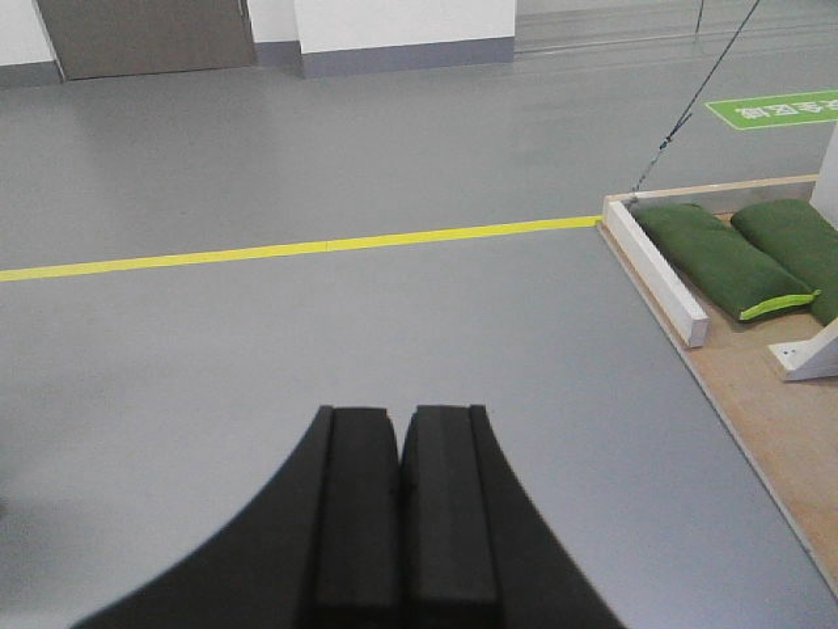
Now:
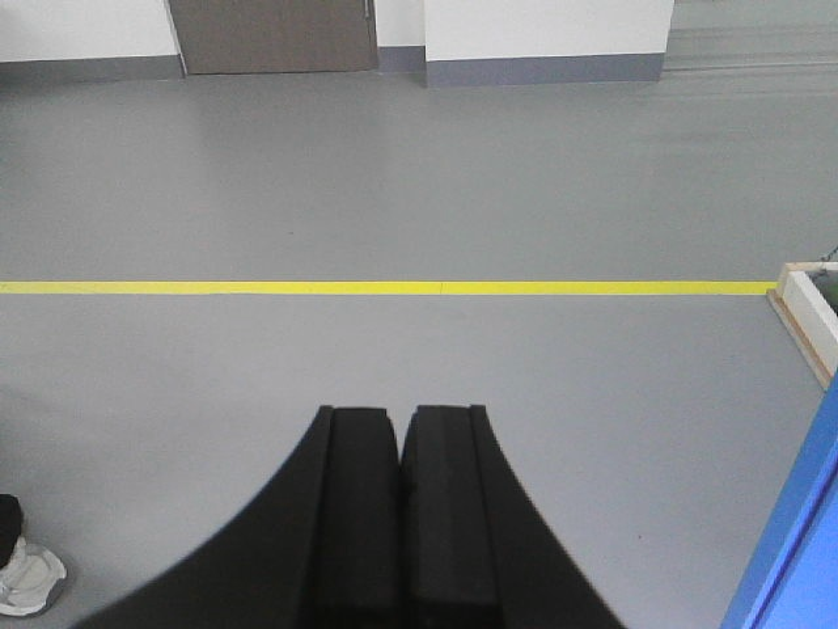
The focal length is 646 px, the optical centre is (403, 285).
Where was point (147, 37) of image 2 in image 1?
[18, 45]
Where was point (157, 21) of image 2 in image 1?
[29, 29]
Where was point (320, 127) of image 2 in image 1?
[203, 120]
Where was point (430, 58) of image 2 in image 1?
[305, 51]
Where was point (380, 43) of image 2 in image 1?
[256, 40]
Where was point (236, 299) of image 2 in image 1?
[132, 274]
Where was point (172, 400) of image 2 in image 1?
[77, 363]
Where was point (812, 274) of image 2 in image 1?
[626, 202]
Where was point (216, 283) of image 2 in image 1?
[111, 262]
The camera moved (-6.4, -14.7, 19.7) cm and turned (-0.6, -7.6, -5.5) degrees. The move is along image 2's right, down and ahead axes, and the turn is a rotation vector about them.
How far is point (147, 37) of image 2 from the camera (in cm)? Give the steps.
In image 1: (18, 45)
Lens distortion: small
Corrected for the turn = (18, 45) rotated by (0.6, 7.6, 5.5) degrees = (148, 23)
Disparity in y = 23 − 37 = -14 px
Pixels from centre = 23 − 285 = -262 px
Depth = (focal length × move down − pixels from centre × move ahead) ÷ disparity = (646 × (-14.7) − (-262) × 19.7) ÷ (-14) = (-9496.2 − (-5161.4)) ÷ (-14) = -4334.8 ÷ (-14) = 309.6 cm
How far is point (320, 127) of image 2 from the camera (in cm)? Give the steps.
In image 1: (203, 120)
Lens distortion: small
Corrected for the turn = (203, 120) rotated by (0.6, 7.6, 5.5) degrees = (310, 104)
Disparity in y = 104 − 127 = -23 px
Pixels from centre = 104 − 285 = -181 px
Depth = (focal length × move down − pixels from centre × move ahead) ÷ disparity = (646 × (-14.7) − (-181) × 19.7) ÷ (-23) = (-9496.2 − (-3565.7)) ÷ (-23) = -5930.5 ÷ (-23) = 257.8 cm
